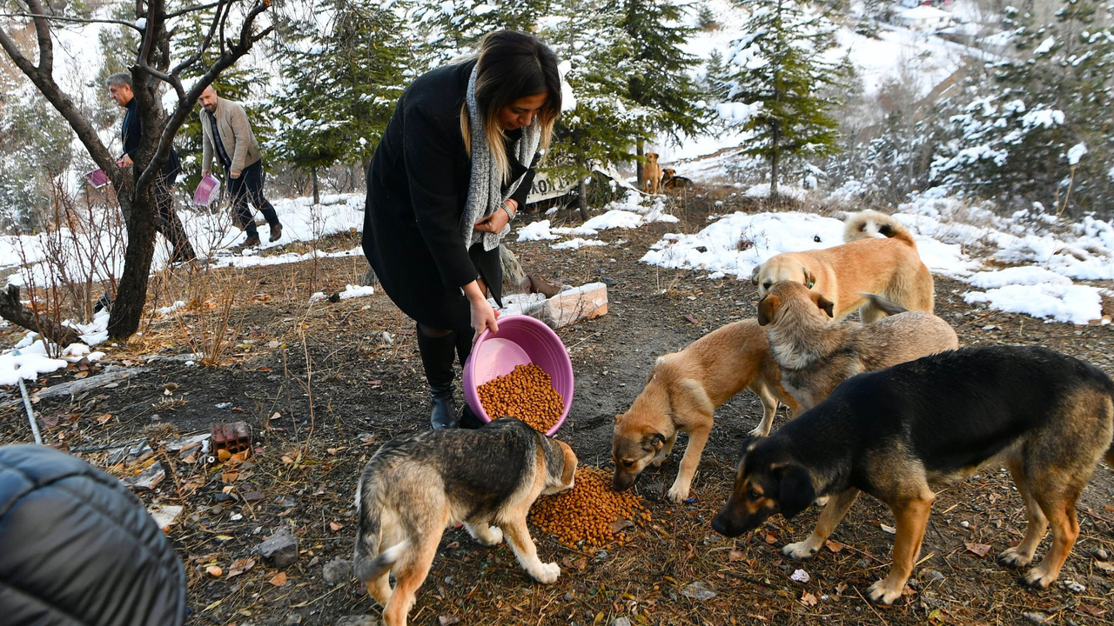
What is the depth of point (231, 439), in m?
3.785
